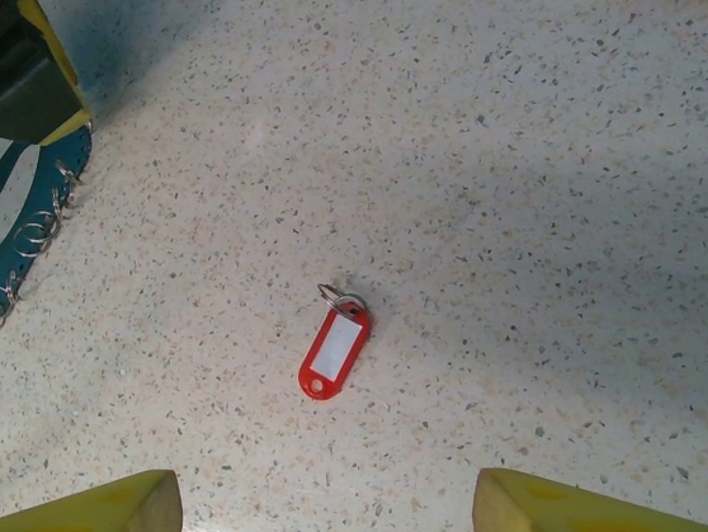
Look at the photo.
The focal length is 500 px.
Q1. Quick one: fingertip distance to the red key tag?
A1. about 14.7 cm

